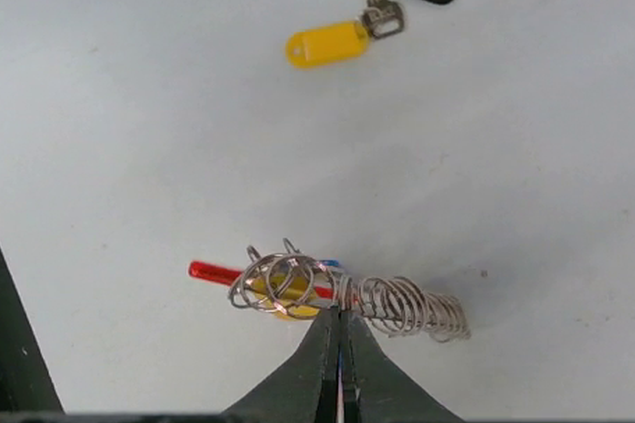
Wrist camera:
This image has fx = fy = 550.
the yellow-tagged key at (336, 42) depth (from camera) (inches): 12
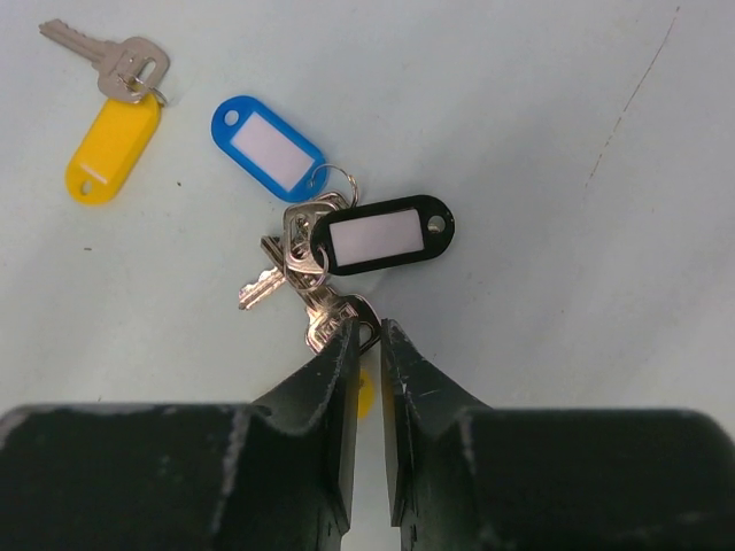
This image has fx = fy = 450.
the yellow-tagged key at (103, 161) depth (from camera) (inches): 6
